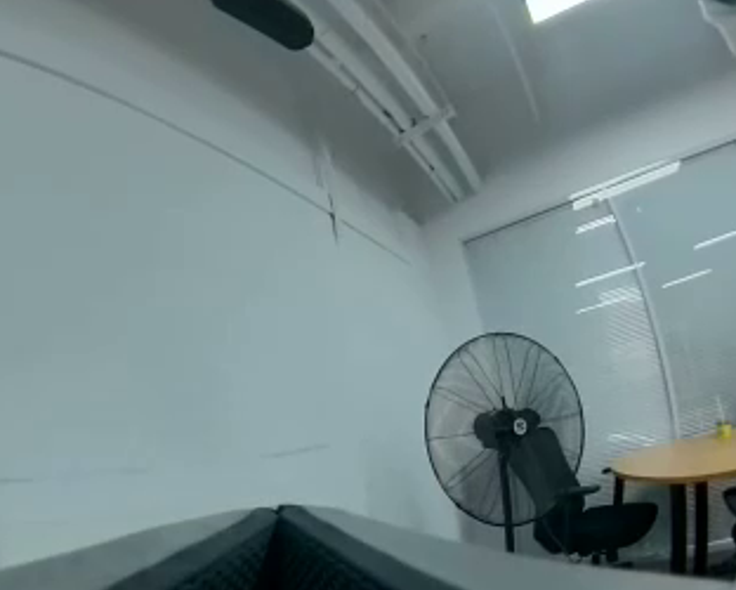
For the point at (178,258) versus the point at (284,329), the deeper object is the point at (284,329).
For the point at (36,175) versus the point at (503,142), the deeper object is the point at (503,142).
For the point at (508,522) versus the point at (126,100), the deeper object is the point at (508,522).
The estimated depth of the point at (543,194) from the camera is 9.1 ft.
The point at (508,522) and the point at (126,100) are 7.2 ft apart.
